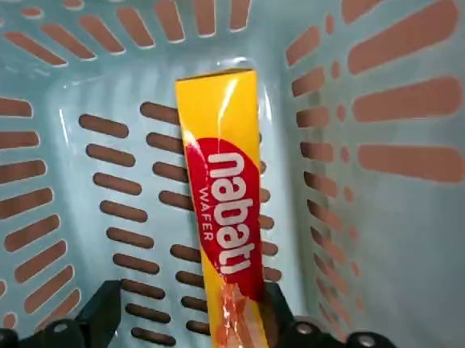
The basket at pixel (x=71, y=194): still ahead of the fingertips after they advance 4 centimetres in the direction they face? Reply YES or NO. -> YES
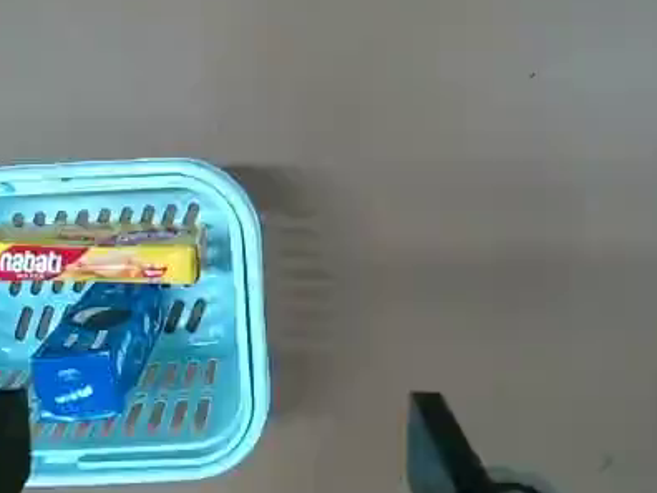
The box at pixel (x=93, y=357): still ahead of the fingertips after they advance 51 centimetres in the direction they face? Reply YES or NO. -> NO
